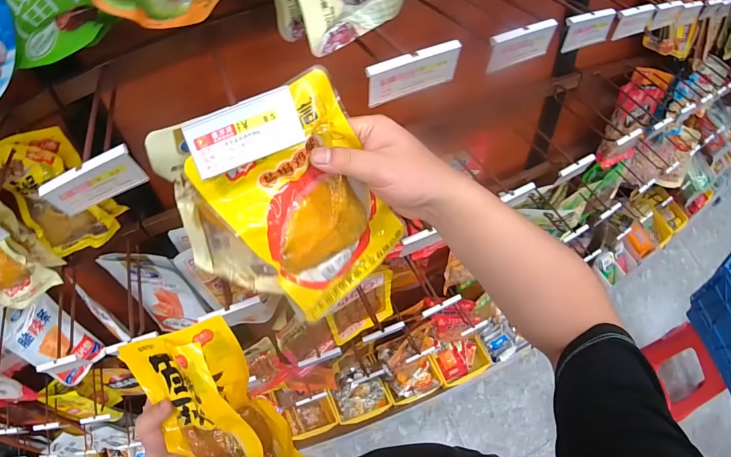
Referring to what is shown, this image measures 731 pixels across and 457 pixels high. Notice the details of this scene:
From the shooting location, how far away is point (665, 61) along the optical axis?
888mm

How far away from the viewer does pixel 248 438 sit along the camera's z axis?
12.71 inches

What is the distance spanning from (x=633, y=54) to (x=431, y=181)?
88.5 cm

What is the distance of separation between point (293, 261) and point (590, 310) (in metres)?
0.28

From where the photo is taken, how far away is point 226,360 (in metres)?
0.36

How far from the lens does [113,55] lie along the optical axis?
0.36 m

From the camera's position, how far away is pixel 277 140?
0.28 metres

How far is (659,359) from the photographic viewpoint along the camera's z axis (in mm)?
1524

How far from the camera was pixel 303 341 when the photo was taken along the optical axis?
0.89 meters

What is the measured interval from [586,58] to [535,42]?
0.56 m

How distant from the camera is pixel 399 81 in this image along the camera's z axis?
31.5 cm

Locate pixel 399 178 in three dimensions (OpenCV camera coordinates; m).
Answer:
(0.028, -0.040, 0.332)

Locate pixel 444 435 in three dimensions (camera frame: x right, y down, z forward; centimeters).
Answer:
(32.0, 78.4, 139.2)

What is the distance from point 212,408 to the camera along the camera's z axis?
1.036 ft

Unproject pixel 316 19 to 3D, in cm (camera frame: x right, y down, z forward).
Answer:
(-3.5, -16.5, 29.3)
